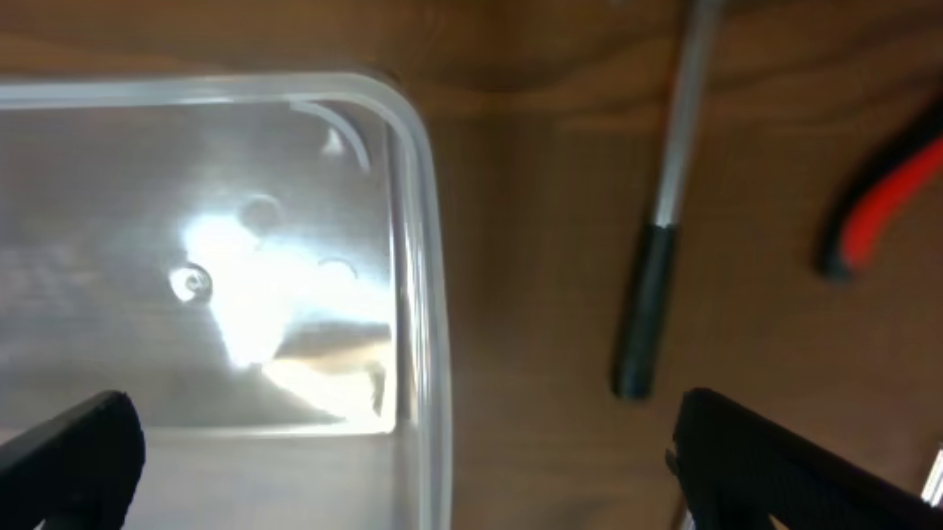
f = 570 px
**Question:** Required end-effector translation to the pliers at x=922, y=151?
**Answer:** Right 7.5 inches; up 0.4 inches; forward 5.1 inches

**Question:** Am I, at my fingertips, closer than 8.5 inches to the container at x=158, y=239? (yes/no)
**Answer:** Yes

